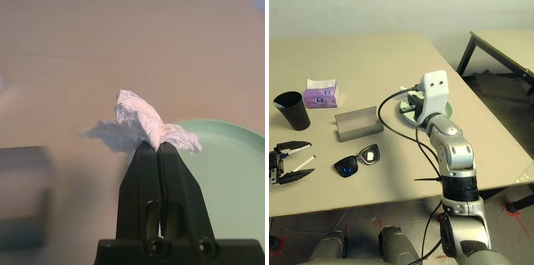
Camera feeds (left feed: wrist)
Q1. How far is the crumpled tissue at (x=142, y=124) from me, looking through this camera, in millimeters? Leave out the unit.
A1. 126

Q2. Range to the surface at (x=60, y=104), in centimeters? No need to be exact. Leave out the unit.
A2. 35

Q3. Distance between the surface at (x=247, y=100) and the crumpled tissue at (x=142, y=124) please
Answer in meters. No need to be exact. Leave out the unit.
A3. 0.33

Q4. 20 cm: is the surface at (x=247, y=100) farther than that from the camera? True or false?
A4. True.

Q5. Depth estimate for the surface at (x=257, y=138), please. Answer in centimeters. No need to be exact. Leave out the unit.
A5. 29

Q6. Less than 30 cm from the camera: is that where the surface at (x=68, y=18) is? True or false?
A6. False.

